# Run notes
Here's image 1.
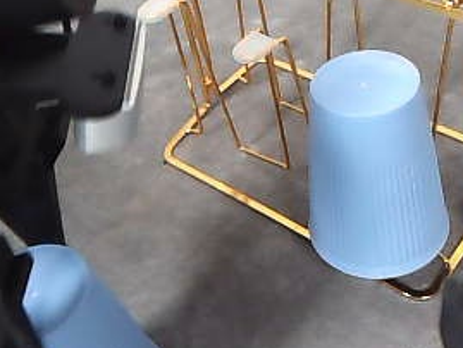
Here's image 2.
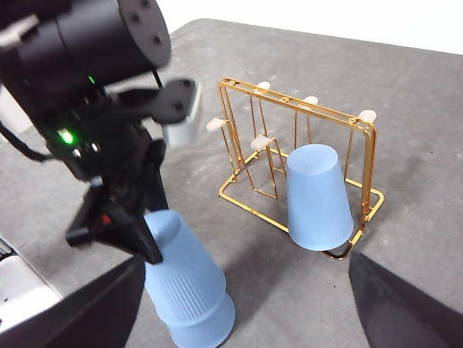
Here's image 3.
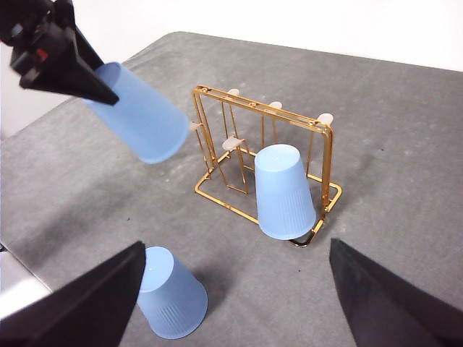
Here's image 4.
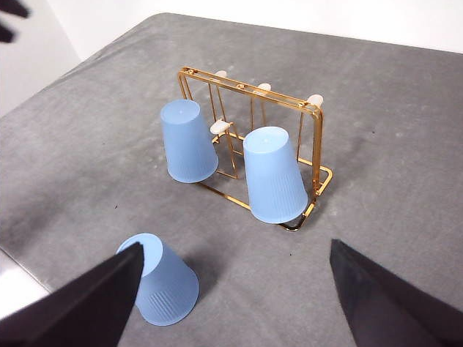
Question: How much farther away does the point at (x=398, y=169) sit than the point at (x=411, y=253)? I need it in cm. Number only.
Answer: 8.7

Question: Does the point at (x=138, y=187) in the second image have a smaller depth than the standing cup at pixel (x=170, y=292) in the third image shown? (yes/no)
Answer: Yes

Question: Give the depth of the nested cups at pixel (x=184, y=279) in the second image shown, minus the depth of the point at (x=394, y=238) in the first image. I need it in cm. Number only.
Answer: -5.9

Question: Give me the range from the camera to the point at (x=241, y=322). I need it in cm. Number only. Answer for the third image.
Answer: 41.5

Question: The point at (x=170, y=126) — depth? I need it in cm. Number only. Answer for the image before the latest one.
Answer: 39.1

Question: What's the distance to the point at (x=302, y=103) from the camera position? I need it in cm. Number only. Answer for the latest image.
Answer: 38.8

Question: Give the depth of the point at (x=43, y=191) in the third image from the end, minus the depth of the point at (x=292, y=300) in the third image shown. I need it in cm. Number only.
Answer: 27.4

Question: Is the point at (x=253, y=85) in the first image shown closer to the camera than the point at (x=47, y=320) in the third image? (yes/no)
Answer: No

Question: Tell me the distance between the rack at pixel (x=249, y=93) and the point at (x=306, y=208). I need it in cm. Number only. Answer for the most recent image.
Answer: 19.4

